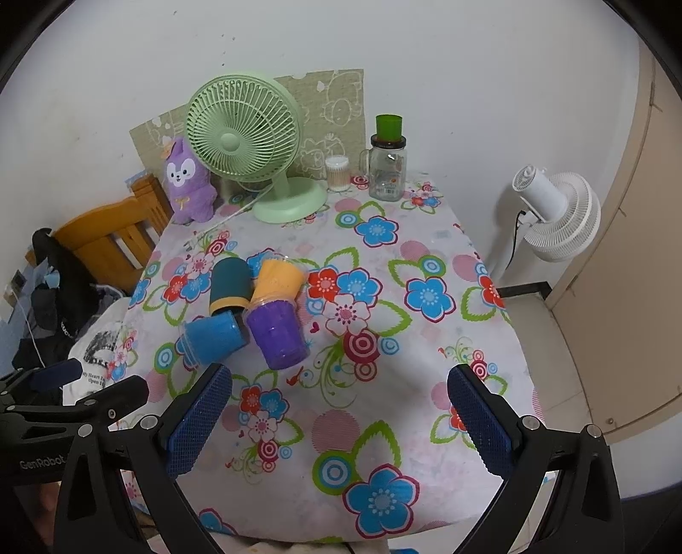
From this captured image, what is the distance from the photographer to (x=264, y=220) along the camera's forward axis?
0.543 metres

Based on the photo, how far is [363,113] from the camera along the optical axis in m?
0.512

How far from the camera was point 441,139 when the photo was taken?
564 millimetres

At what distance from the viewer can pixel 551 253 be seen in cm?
53.3

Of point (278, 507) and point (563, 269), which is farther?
point (563, 269)

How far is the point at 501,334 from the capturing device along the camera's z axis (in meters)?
0.337

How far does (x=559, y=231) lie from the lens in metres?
0.498

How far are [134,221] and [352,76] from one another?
28.18 inches

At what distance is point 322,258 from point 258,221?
0.200 metres

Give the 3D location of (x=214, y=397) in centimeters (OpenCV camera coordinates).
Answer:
(-5.0, 4.2, 9.1)

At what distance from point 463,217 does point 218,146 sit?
73.2 centimetres

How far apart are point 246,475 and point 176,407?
0.264 m

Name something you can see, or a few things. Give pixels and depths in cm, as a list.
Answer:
- blue cup (211,339): 31.5 cm
- orange cup (279,279): 35.7 cm
- purple cup (277,335): 30.9 cm
- white floor fan (554,213): 50.3 cm

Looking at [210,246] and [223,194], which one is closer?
[210,246]

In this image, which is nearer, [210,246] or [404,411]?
[404,411]

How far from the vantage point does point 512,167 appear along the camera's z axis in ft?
2.017

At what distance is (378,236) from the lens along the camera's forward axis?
482mm

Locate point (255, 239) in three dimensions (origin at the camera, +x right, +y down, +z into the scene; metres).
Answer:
(-0.168, -0.106, 0.510)
